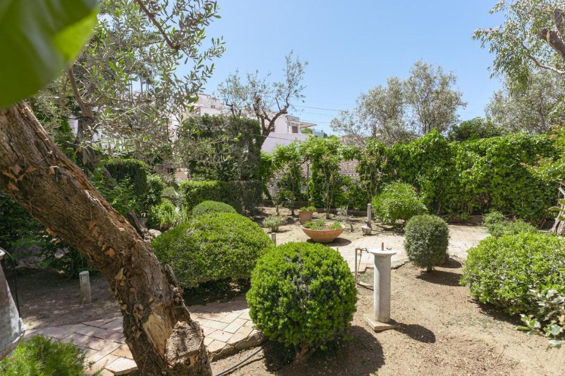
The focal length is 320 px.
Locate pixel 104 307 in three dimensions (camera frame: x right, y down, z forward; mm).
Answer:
(-2440, 1641, 4372)

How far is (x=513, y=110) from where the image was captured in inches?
634

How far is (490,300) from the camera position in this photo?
4.15 m

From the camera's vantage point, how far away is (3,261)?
211 inches

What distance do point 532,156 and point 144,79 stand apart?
33.1 ft

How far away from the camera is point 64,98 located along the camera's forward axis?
10.2 ft

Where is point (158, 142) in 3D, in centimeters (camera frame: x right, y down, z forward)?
(-132, -48, 344)

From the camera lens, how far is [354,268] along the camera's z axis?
5.65 metres

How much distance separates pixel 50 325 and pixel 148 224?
550 centimetres

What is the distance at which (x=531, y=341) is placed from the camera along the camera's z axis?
137 inches

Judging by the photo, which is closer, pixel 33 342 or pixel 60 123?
pixel 33 342

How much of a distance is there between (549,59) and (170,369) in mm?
14827

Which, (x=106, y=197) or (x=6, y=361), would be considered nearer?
(x=6, y=361)

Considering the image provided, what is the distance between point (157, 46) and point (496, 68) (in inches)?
411

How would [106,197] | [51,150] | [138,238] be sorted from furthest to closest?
[106,197], [138,238], [51,150]

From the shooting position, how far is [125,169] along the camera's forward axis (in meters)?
8.80

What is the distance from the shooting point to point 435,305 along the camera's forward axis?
4515 millimetres

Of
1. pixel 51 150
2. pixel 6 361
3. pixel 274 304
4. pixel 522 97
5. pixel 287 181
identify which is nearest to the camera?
pixel 51 150

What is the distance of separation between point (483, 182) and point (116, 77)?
1009 centimetres

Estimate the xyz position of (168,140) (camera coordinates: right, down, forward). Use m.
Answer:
(-1.36, -0.57, 3.88)

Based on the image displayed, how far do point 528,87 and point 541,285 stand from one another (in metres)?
14.3

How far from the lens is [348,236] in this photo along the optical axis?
8.83 meters

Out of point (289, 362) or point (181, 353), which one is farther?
point (289, 362)
